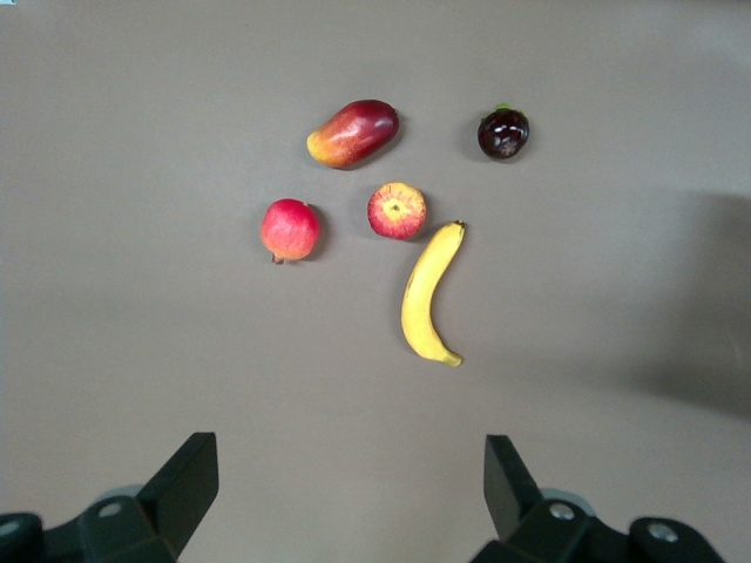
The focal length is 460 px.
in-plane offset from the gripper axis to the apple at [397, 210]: 3.1 cm right / 12.0 cm up
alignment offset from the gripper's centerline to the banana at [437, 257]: 8.3 cm right / 6.2 cm up
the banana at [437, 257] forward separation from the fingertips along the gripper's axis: 42.4 cm
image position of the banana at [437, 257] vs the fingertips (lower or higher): higher
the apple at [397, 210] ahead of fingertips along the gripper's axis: 40.3 cm
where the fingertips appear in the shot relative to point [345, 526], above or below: above
